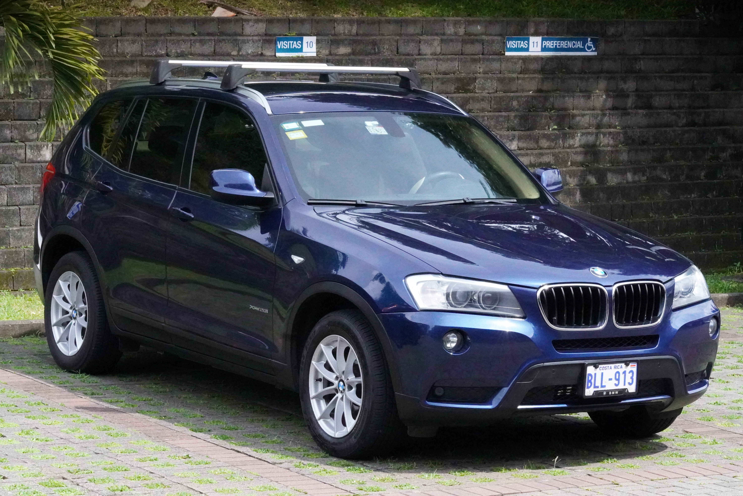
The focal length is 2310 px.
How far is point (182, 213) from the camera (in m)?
11.77
